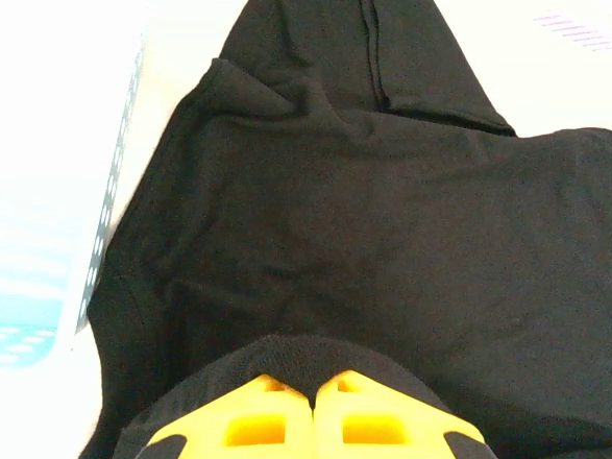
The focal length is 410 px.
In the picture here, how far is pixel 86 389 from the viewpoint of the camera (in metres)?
0.218

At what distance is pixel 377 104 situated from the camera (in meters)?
0.287

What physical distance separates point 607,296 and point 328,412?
365mm

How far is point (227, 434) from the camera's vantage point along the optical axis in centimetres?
6.7

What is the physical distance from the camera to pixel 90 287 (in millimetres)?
186

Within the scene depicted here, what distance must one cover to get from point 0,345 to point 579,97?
0.441m

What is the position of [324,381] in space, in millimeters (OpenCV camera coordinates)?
(4, 30, 80)

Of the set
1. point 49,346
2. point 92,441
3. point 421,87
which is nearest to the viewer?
point 49,346

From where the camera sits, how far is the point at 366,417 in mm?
70

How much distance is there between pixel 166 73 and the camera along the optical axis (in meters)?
0.249

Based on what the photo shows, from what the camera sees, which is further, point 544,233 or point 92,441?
point 544,233

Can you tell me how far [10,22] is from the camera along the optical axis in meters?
0.226

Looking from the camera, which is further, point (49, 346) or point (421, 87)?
point (421, 87)

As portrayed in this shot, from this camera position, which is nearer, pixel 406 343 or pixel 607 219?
pixel 406 343

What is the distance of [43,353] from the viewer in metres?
0.164

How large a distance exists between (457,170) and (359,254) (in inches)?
4.05

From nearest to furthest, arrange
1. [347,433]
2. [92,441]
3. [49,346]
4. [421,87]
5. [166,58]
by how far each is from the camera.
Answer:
[347,433] < [49,346] < [92,441] < [166,58] < [421,87]

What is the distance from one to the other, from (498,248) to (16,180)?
317 mm

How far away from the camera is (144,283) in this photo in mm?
221

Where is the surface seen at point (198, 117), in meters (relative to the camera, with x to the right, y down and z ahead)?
(-0.061, -0.064, 0.235)

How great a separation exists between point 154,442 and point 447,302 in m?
0.261

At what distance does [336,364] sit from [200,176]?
0.181m

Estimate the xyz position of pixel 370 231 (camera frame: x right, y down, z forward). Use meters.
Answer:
(0.044, 0.001, 0.278)
